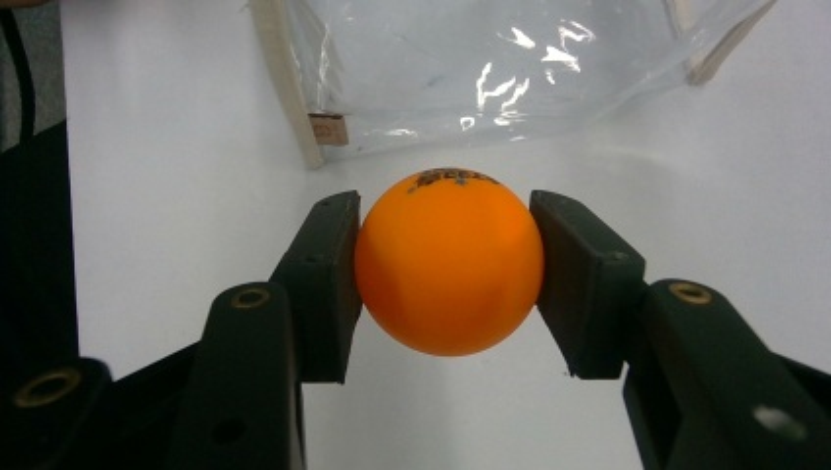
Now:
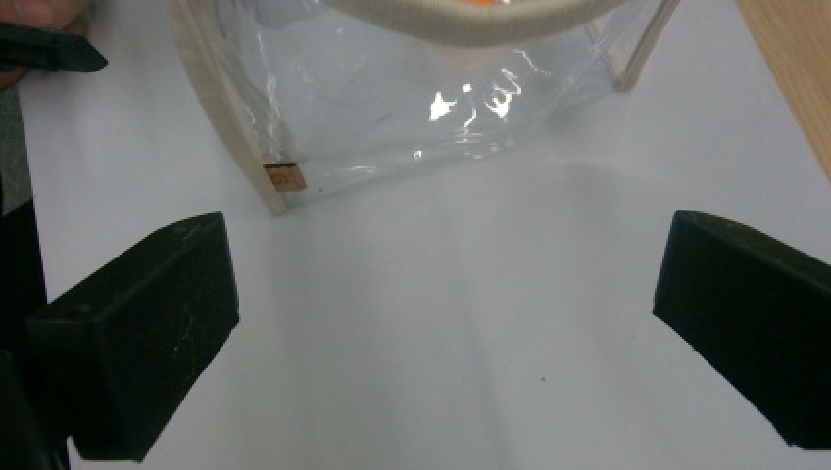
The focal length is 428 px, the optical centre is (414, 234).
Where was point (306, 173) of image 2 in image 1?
[350, 128]
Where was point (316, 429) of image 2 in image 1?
[327, 390]
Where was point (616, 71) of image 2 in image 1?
[692, 62]
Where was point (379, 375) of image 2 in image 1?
[397, 345]
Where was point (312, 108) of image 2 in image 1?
[361, 61]
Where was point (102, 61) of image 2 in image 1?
out of view
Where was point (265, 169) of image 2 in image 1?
[309, 118]
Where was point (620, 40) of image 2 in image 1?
[700, 27]
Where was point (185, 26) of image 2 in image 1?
out of view
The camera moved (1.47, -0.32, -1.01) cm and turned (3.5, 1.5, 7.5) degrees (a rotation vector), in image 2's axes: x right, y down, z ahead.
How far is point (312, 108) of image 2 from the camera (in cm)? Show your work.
Match in image 1: (361, 61)
Lens distortion: small
Without the rotation = (361, 61) rotated by (-3.5, -1.5, -7.5) degrees = (331, 99)
Shift in x = 331 − 312 = 19 px
Pixels from centre = 331 − 414 = -83 px
Depth = (focal length × move right − pixels from centre × move ahead) ÷ shift = (428 × 1.47 − (-83) × (-1.01)) ÷ 19 = (629.16 − 83.83) ÷ 19 = 545.33 ÷ 19 = 28.7 cm
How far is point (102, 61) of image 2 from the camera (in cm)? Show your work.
Match in image 1: out of view, so can't triangulate
Estimated depth ≈ 22.3 cm
